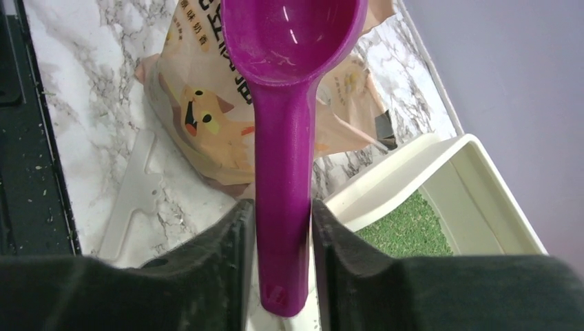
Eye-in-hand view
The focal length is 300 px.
**Question:** is the bag at (195,85) on the right or left of the robot hand in this shot?
**Answer:** Left

**Question:** Is the scoop handle at (284,103) out of reach for the gripper fingertips if they can only go 2.4 centimeters in a straight line? Answer yes or no.
**Answer:** Yes

**Question:** From where the camera sits, is the bag at (195,85) farther or closer than the scoop handle at (284,103)?
**Answer:** Farther

